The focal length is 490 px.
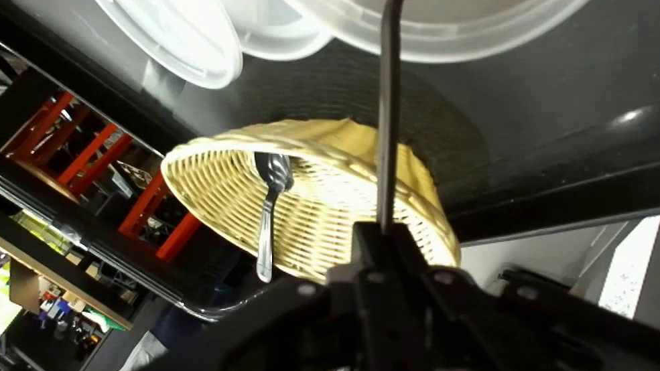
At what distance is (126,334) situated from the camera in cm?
227.7

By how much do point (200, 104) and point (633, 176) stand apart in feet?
0.912

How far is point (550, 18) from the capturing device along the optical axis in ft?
0.569

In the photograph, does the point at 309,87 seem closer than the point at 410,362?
No

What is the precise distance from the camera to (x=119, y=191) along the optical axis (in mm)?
2944

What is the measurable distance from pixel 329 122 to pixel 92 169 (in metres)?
2.151

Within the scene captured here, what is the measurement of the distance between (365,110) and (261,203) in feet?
0.543

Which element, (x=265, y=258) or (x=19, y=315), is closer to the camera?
(x=265, y=258)

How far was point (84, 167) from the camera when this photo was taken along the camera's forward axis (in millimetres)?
2116

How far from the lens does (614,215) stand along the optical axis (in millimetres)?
213

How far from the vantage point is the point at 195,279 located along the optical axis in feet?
1.628

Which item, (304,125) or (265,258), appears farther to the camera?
(265,258)

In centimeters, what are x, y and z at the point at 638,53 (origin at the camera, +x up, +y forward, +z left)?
(4.7, 18.4, -10.9)

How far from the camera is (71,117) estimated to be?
7.736 ft

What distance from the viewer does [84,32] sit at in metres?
0.363

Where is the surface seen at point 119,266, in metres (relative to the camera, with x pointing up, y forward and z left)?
(-0.080, 0.470, 0.208)

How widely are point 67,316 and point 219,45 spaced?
8.588 feet
